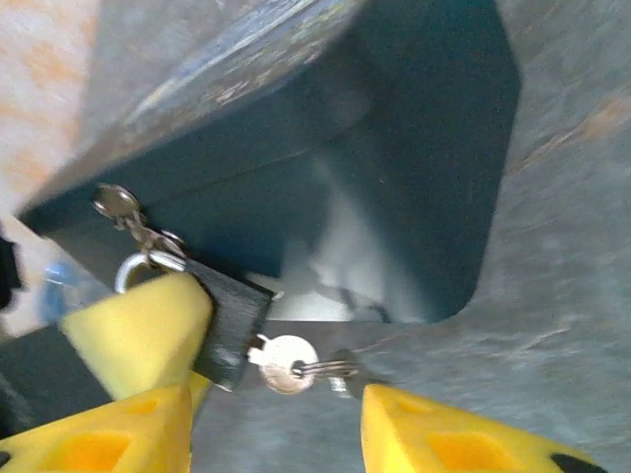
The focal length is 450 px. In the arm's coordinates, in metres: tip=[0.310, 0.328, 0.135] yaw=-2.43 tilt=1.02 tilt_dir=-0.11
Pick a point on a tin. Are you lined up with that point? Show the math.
Tin: pixel (250, 139)
Where the gripper would land, going straight down: (503, 373)
Error right in the picture ≈ 0.007 m (measured in the arm's xy plane; from this camera angle, the point appears left of the landing spot)
Error up in the picture ≈ 0.053 m
Picture right, in the arm's axes = (cos(yaw), sin(yaw)) = (cos(-2.43), sin(-2.43)) = (-0.757, -0.653)
Picture up, in the arm's axes = (-sin(yaw), cos(yaw)) = (0.653, -0.757)
Move = error right × picture right + error up × picture up = 0.007 × (-0.757, -0.653) + 0.053 × (0.653, -0.757) = (0.029, -0.045) m
Goal = tip + move = (0.310, 0.328) + (0.029, -0.045) = (0.339, 0.283) m
Distance to move = √(0.029² + (-0.045)²) = 0.054 m
Lined up (within 0.02 m)? 0.054 ≥ 0.02, so no
